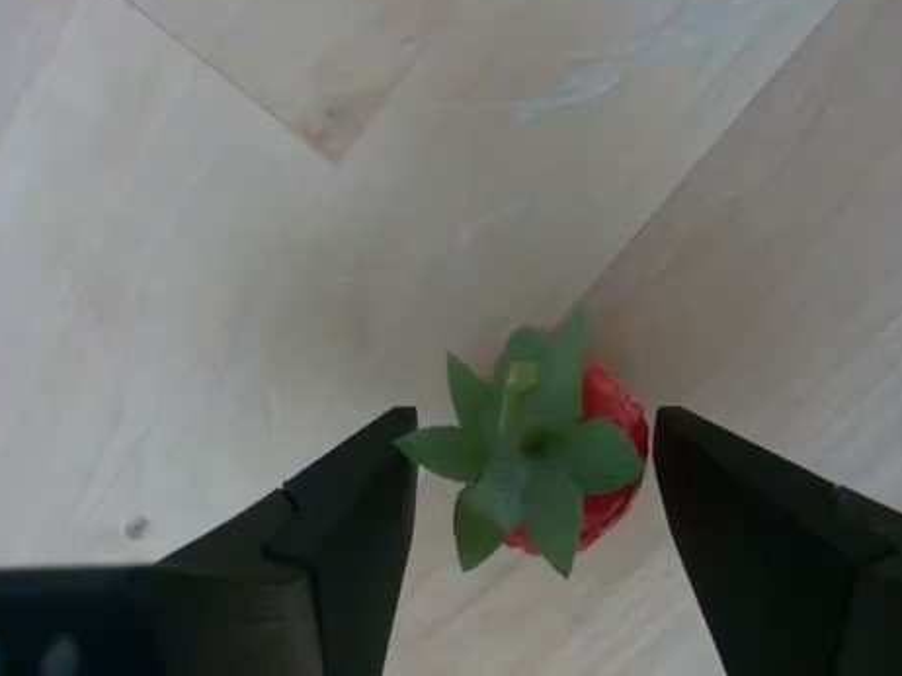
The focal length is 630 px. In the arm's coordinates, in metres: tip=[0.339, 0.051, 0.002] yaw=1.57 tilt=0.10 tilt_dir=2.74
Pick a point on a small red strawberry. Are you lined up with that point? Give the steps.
Small red strawberry: pixel (541, 467)
Going straight down, the gripper lands at: (541, 441)
Gap right in the picture ≈ -0.002 m
Gap up in the picture ≈ 0.004 m
Picture right, in the arm's axes = (cos(yaw), sin(yaw)) = (cos(1.57), sin(1.57)) = (0.001, 1.000)
Picture up, in the arm's axes = (-sin(yaw), cos(yaw)) = (-1.000, 0.001)
Move = gap right · picture right + gap up · picture up = -0.002 · (0.001, 1.000) + 0.004 · (-1.000, 0.001) = (-0.004, -0.002) m
Goal = tip + move = (0.339, 0.051) + (-0.004, -0.002) = (0.335, 0.049) m
Length of the move = √((-0.004)² + (-0.002)²) = 0.004 m
Lined up (within 0.02 m)? 0.004 < 0.02, so yes
